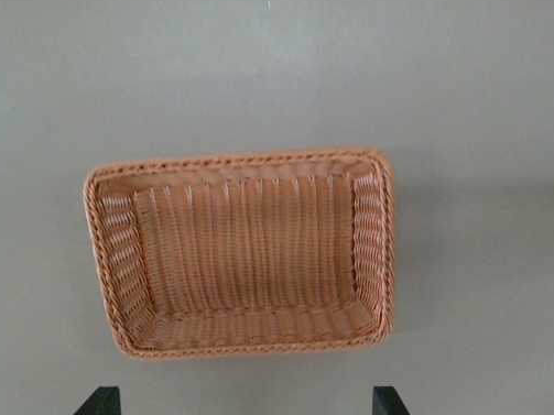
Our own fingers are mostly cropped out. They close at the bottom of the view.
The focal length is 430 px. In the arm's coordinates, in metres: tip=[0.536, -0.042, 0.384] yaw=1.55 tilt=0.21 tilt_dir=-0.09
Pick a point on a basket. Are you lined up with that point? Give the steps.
Basket: pixel (240, 252)
Going straight down, the gripper lands at: (269, 194)
Error right in the image ≈ -0.038 m
Error up in the image ≈ -0.075 m
Image right, in the arm's axes = (cos(yaw), sin(yaw)) = (cos(1.55), sin(1.55)) = (0.021, 1.000)
Image up, in the arm's axes = (-sin(yaw), cos(yaw)) = (-1.000, 0.021)
Move = error right · image right + error up · image up = -0.038 · (0.021, 1.000) + (-0.075) · (-1.000, 0.021) = (0.074, -0.040) m
Target = tip + move = (0.536, -0.042) + (0.074, -0.040) = (0.610, -0.082) m
Length of the move = √(0.074² + (-0.040)²) = 0.084 m
Lined up (within 0.02 m)? 0.084 ≥ 0.02, so no
